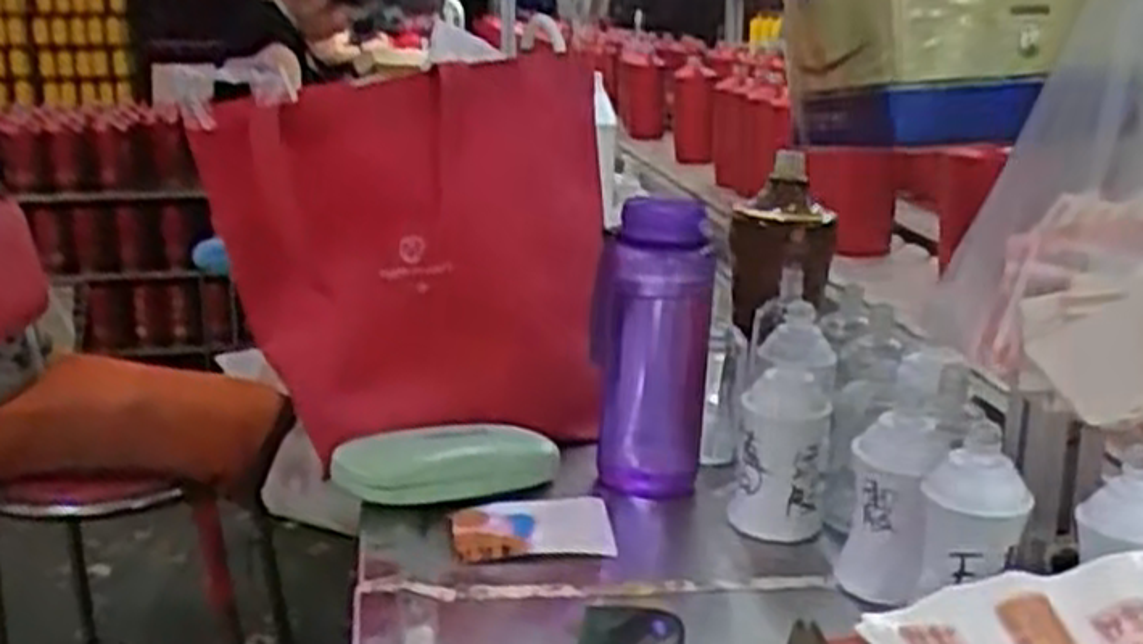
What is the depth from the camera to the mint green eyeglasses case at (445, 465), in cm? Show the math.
Edges: (329, 475), (559, 452)
Physical size parallel to the image plane ≈ 15.1 cm
Size in the image = √((559 − 329)² + (475 − 452)²) = 231 px
Focal length ≈ 1210 px
Distance from the camera = focal length × physical size / size in the image = 1210 × 15.1 / 231 = 79.1 cm
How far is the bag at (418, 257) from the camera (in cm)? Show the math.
Edges: (212, 217), (602, 217)
Physical size parallel to the image plane ≈ 27.7 cm
Size in the image = 602 − 212 = 390 px
Distance from the camera = focal length × physical size / size in the image = 1210 × 27.7 / 390 = 85.9 cm
